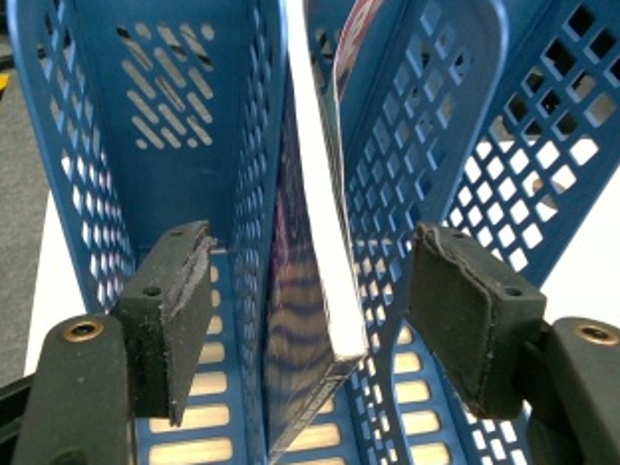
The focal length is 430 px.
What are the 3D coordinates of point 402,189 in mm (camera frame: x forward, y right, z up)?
(249, 52, 24)

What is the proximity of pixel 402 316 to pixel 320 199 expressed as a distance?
165mm

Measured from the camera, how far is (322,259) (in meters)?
0.100

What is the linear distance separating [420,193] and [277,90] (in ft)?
0.344

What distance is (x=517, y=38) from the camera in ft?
0.851

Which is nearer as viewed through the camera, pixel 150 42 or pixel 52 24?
pixel 52 24

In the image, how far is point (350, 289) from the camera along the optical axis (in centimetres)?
9.6

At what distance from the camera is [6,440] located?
2.27 inches

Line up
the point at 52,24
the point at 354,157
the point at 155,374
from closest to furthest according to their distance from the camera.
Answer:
the point at 155,374, the point at 52,24, the point at 354,157

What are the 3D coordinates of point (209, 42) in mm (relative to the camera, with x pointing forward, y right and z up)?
(226, -54, 101)

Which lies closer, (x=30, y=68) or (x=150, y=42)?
(x=30, y=68)

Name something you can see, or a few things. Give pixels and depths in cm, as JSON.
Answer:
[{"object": "magazine", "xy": [322, 295], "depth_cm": 9.7}, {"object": "rack", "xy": [102, 195], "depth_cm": 22.9}]

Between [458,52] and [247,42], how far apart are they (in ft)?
0.331

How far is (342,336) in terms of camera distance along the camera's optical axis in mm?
90

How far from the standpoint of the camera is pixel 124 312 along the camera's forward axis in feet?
0.235

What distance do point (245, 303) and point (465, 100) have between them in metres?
0.186

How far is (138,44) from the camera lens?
0.217 m

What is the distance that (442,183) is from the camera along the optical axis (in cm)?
20.8
